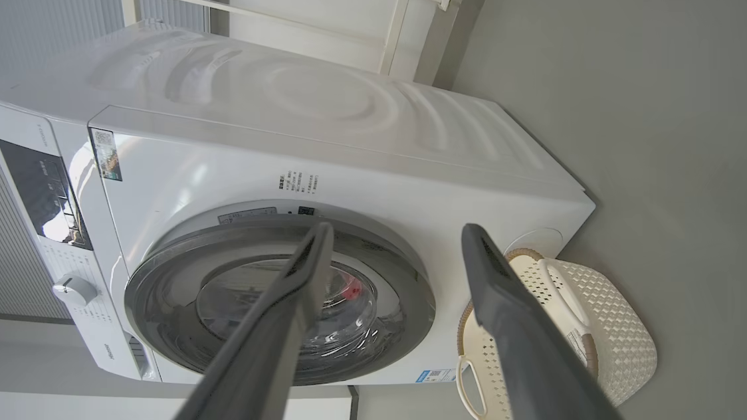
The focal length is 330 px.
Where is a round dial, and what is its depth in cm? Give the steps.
Location: (73, 288)
Edges: (61, 277), (88, 303)
Apparent size = √((88 - 61)² + (303 - 277)²) = 37 px
Physical size ≈ 5.6 cm
Depth = focal length × physical size / apparent size = 330 × 5.6 / 37 = 49.9 cm
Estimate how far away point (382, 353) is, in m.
0.656
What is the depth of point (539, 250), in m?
0.577
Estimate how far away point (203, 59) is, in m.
0.585
